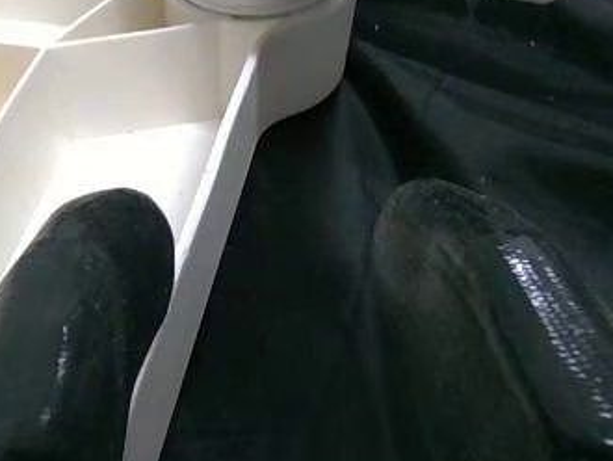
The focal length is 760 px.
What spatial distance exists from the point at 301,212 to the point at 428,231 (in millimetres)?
87

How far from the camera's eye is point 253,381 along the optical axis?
0.462ft

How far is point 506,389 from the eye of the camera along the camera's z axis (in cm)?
6.6

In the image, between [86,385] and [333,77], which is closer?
[86,385]

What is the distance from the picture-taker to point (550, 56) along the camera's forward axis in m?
0.21

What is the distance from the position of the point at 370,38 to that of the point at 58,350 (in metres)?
0.17

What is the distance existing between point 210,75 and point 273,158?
25 mm

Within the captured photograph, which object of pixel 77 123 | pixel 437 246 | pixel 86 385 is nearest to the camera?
pixel 86 385

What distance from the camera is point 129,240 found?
3.16 inches

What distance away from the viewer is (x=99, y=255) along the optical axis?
7.3cm

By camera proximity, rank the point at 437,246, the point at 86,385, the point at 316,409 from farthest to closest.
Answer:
1. the point at 316,409
2. the point at 437,246
3. the point at 86,385

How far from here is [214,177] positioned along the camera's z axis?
148 mm

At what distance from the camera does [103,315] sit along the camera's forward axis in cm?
6.7

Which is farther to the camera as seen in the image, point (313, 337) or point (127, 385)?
point (313, 337)

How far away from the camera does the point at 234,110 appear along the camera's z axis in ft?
0.53

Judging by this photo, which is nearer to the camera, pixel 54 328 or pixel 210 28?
pixel 54 328

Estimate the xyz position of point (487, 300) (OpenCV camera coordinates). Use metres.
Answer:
(0.016, 0.006, 0.070)

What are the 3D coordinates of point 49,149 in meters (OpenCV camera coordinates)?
(-0.062, -0.019, 0.175)

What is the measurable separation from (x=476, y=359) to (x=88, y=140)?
0.454ft

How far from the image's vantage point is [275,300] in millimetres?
154

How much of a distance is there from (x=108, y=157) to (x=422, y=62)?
8.8cm

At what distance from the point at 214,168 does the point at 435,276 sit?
0.08 metres

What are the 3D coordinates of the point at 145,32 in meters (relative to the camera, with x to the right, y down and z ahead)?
(-0.037, -0.046, 0.170)
